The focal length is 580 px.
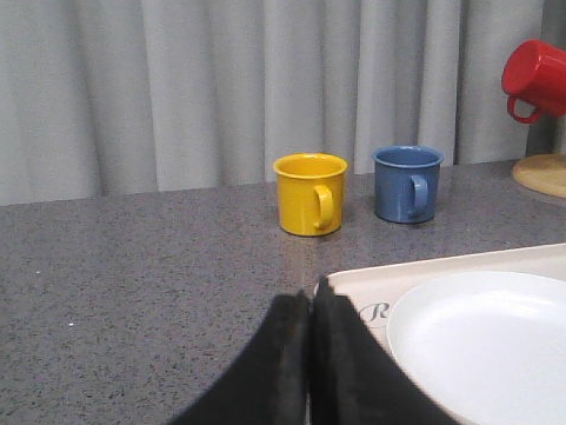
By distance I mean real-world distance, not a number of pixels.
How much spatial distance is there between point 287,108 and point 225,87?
3.23 inches

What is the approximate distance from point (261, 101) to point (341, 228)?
8.74 inches

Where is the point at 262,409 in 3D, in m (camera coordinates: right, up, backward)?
(-0.003, -0.025, -0.075)

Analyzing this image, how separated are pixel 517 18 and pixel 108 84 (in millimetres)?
524

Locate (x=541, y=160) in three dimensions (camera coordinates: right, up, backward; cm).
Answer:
(35.4, 7.1, -77.5)

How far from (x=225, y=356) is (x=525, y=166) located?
527 millimetres

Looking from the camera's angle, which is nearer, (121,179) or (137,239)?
(137,239)

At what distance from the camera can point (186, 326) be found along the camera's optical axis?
0.450m

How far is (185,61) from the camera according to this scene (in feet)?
2.253

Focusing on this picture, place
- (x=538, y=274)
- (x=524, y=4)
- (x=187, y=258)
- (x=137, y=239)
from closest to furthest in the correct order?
1. (x=538, y=274)
2. (x=187, y=258)
3. (x=137, y=239)
4. (x=524, y=4)

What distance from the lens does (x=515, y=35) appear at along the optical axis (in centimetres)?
74.8

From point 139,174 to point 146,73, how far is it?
128 mm

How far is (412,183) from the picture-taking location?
59.3 cm

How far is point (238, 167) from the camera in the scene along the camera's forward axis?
30.23 inches

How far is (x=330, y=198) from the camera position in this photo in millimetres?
563

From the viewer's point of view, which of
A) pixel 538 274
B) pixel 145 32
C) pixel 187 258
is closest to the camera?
pixel 538 274

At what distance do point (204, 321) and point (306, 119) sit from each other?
36.6cm

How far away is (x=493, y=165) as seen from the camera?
2.625 ft

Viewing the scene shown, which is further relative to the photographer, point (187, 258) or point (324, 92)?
point (324, 92)

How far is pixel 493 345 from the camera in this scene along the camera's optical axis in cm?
41.0

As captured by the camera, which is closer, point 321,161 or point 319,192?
point 319,192

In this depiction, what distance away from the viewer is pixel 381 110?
746mm

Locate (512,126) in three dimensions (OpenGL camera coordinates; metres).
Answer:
(0.322, 0.121, -0.796)
